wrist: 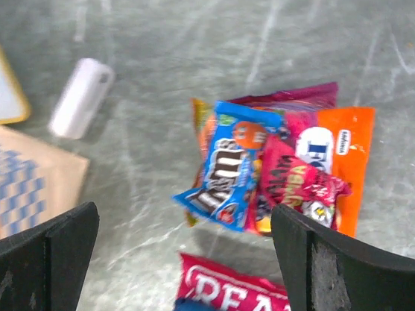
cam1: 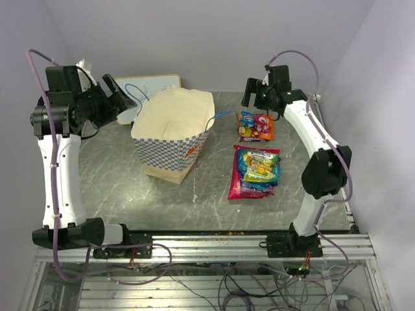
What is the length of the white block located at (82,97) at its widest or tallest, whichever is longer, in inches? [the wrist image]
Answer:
~4.2 inches.
